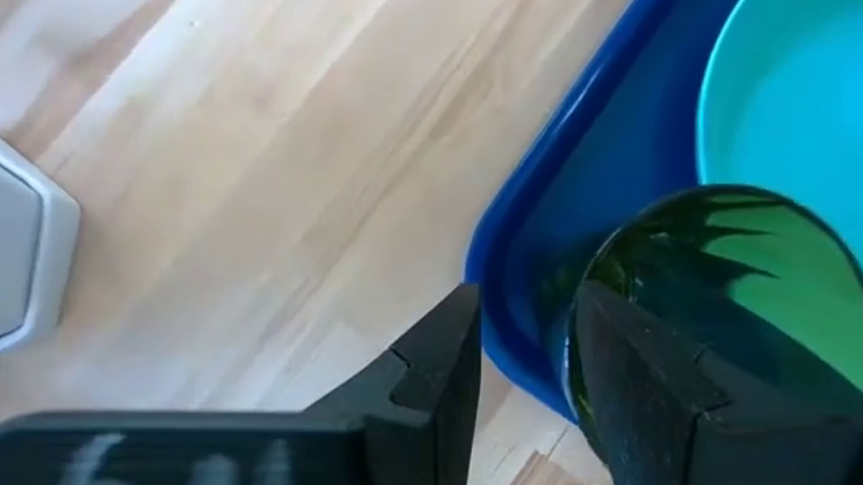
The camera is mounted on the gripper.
lateral offset of the white pot at <4, 265> from the gripper fingers? Use a full sentence. Answer: The off-center distance of the white pot at <4, 265> from the gripper centerline is 22.6 cm to the left.
How far must I push the gripper forward so the fingertips line up with the white pot at <4, 265>? Use a full sentence. Answer: Projected onto the approach axis, the distance from the fingertips to the white pot at <4, 265> comes to 11.1 cm.
